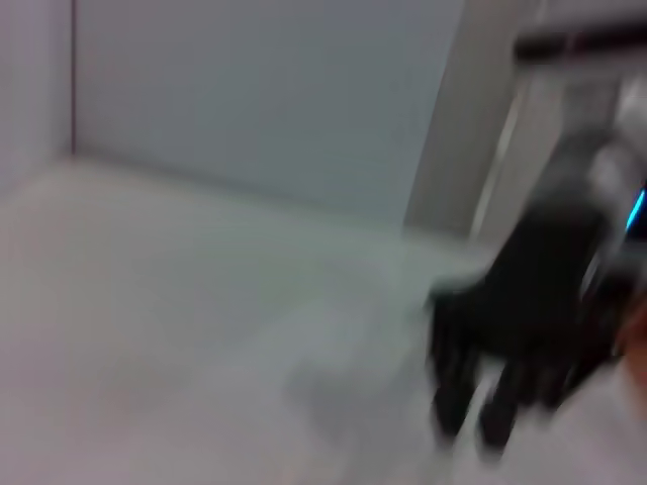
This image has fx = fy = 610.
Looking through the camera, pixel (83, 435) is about 15.9 inches away.
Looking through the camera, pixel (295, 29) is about 25.4 inches away.
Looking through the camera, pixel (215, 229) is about 28.0 inches away.
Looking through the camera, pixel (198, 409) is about 17.5 inches away.
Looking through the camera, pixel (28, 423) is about 15.9 inches away.
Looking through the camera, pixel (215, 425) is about 17.0 inches away.
